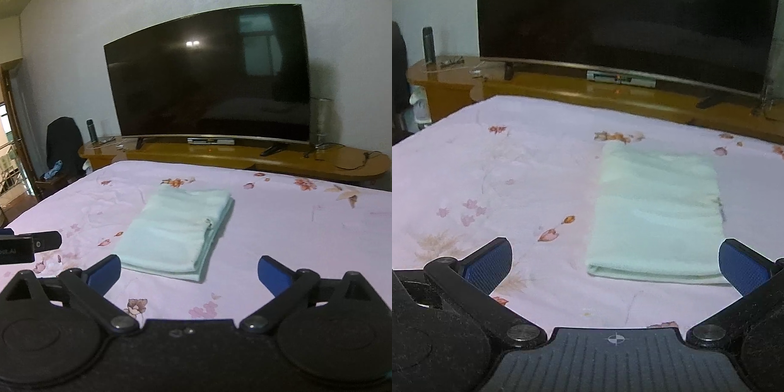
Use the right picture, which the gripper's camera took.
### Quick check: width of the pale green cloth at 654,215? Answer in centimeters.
17.3

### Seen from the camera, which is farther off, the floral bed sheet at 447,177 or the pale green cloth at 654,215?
floral bed sheet

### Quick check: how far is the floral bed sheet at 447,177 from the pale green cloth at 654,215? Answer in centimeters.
34.4

